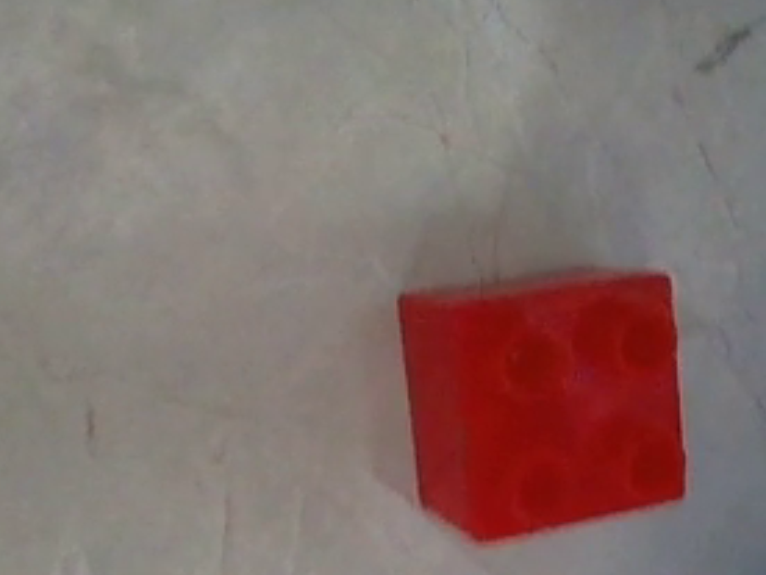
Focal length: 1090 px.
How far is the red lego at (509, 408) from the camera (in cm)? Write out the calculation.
True size ~ 3.6 cm
Opposite edges: (411, 420), (678, 389)
Size in pixels = sqrt((678 - 411)**2 + (420 - 389)**2) = 269 px
Depth = focal length * true size / size in pixels = 1090 * 3.6 / 269 = 14.6 cm
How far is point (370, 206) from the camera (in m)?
0.151
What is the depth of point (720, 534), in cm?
17.3
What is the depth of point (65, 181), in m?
0.140
